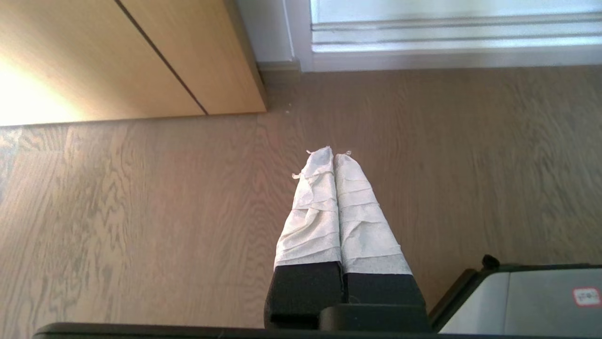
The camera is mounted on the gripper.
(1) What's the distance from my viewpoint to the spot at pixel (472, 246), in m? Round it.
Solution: 0.69 m.
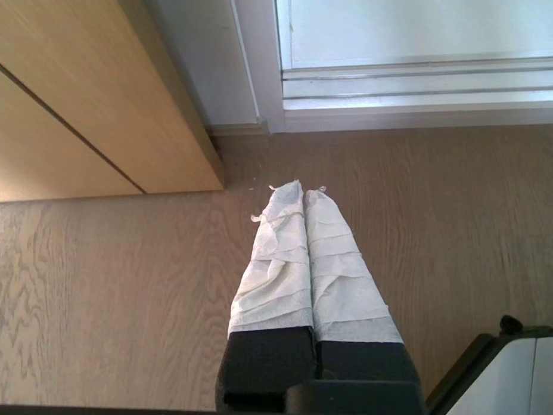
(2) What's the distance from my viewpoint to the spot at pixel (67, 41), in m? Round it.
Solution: 0.37 m.
